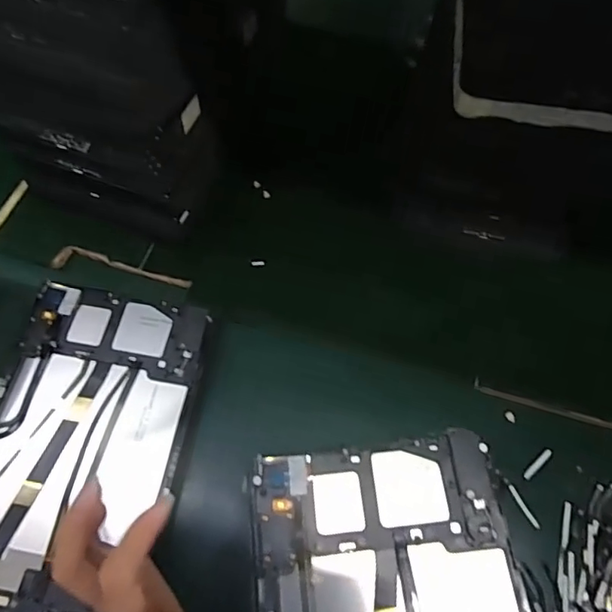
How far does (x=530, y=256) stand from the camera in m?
0.476

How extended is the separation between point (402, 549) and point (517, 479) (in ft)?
0.463

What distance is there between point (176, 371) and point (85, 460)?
0.091 meters

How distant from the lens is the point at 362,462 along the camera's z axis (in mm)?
343

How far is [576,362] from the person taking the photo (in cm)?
46.1

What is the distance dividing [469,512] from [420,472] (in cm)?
3.5

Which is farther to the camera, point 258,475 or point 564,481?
point 564,481

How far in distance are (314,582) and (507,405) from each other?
8.50 inches

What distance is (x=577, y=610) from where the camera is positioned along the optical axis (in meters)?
0.381

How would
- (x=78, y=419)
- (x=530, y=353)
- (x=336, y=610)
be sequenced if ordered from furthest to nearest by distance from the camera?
(x=530, y=353), (x=78, y=419), (x=336, y=610)

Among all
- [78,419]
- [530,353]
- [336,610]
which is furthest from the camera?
[530,353]

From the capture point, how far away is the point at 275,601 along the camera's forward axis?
312 millimetres

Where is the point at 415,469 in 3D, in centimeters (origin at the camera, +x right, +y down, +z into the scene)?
(6.9, 10.2, 34.1)

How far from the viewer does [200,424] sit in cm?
44.2

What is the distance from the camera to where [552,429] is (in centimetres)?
43.3

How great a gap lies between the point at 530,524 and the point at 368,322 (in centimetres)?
20.3

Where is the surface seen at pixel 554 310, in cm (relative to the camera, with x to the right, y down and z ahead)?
(22.1, 0.4, 47.3)

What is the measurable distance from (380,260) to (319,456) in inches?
8.79

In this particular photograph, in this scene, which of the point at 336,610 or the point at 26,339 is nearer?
the point at 336,610

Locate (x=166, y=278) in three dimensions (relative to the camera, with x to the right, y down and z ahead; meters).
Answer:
(-0.125, -0.025, 0.473)

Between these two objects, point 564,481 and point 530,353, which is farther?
point 530,353

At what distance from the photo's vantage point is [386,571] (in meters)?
0.317

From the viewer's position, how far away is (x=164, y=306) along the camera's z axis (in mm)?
445
